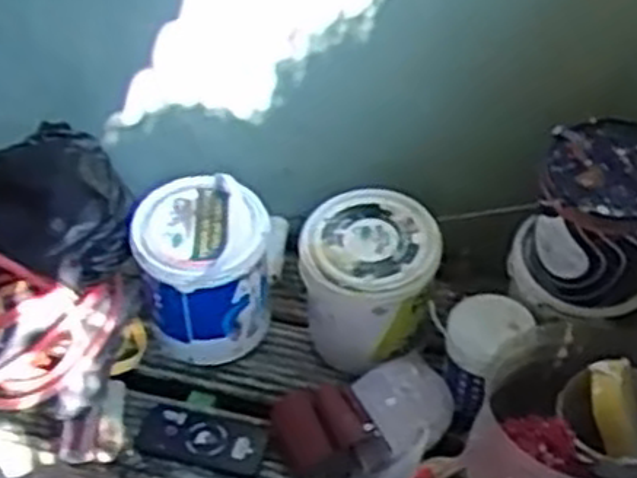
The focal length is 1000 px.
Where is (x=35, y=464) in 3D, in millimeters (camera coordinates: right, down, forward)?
(-357, 284, 1238)

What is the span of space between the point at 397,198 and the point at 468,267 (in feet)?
0.726

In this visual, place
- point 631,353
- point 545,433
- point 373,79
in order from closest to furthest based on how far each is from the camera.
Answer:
point 545,433 < point 631,353 < point 373,79

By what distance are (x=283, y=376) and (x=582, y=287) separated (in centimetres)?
41.6

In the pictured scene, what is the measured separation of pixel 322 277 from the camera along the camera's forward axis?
1243mm

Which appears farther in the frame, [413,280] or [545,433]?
[413,280]

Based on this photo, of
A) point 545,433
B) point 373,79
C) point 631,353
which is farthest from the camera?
point 373,79

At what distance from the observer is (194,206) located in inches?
50.74

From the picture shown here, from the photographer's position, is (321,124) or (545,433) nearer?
(545,433)

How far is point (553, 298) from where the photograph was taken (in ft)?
4.008

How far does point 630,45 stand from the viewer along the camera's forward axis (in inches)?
48.66

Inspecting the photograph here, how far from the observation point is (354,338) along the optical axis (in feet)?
4.234

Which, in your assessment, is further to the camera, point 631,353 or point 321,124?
point 321,124

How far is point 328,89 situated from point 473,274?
0.358 meters

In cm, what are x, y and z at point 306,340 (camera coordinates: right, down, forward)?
(-1.7, 14.3, 140.5)

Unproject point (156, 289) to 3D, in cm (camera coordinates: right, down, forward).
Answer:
(-20.6, 6.4, 125.8)

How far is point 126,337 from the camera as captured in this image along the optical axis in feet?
4.295

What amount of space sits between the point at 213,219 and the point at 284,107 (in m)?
0.211

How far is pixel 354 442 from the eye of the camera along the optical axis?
119.7 cm

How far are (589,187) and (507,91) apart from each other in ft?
0.882

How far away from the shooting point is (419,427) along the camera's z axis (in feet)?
3.964

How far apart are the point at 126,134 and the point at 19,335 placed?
323mm

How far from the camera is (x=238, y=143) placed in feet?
4.766
